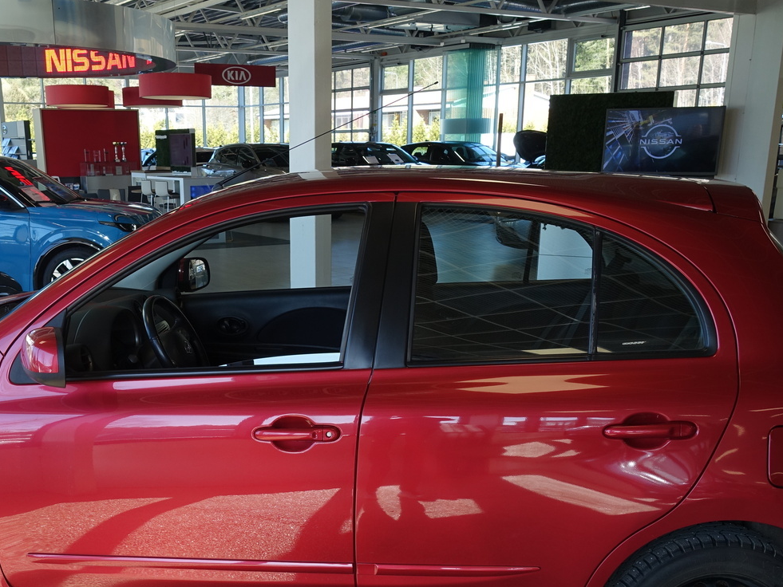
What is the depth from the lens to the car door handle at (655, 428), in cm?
220.5
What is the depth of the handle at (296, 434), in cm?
231.7
